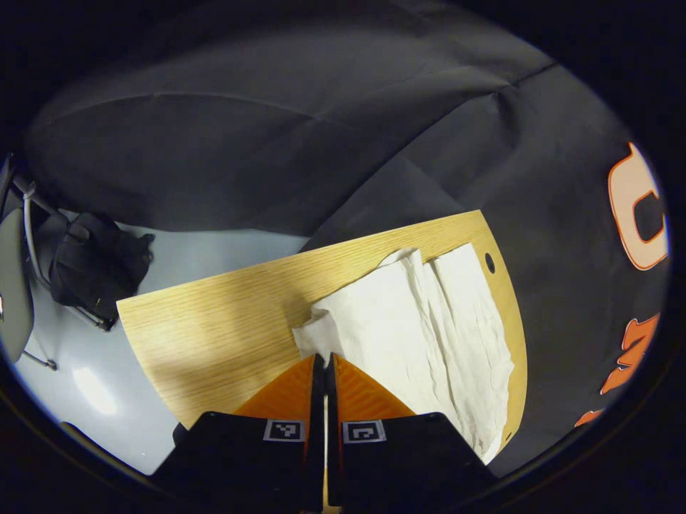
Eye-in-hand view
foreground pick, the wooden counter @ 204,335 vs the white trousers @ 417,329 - the wooden counter
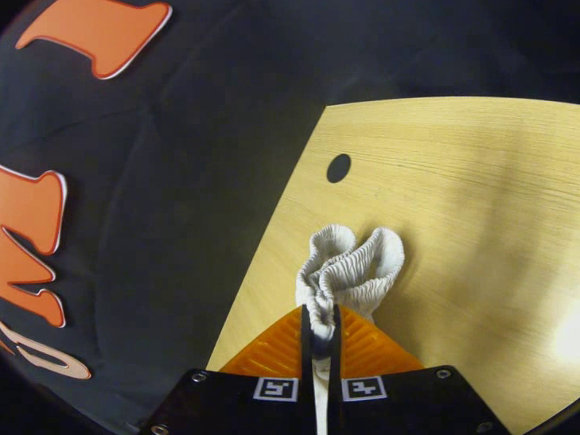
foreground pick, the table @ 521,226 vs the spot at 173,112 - the table @ 521,226
